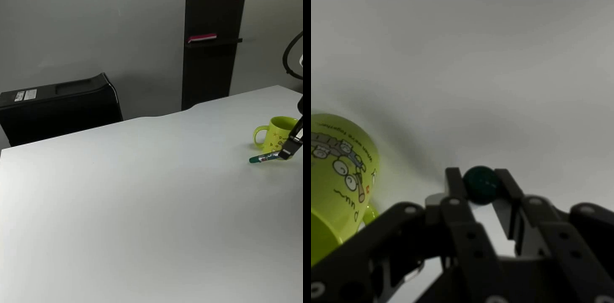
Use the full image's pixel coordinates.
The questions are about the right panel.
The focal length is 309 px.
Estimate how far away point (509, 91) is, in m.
0.214
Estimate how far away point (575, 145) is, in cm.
23.1
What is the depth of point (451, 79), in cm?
21.4
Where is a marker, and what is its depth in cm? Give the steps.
Pixel: (481, 185)
Endpoints: (475, 166), (490, 203)
Size in pixels = √((490 − 475)² + (203 − 166)²) = 40 px
True size ≈ 2.0 cm
Depth = focal length × true size / size in pixels = 309 × 2.0 / 40 = 15.4 cm
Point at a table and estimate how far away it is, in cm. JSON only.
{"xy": [552, 84], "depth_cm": 20.8}
